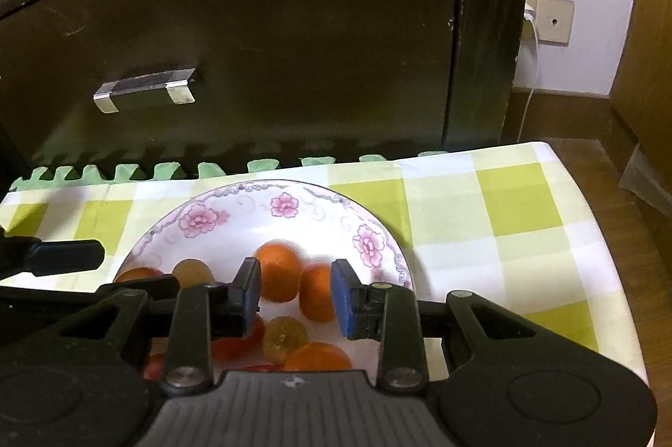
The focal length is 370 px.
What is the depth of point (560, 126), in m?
0.655
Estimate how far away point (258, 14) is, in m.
0.223
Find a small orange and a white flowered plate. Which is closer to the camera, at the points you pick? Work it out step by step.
Small orange: pixel (316, 306), depth ≈ 19.1 cm
White flowered plate: pixel (220, 227), depth ≈ 25.1 cm
Depths: 19.1 < 25.1
Closer: small orange
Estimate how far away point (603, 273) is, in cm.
17.8
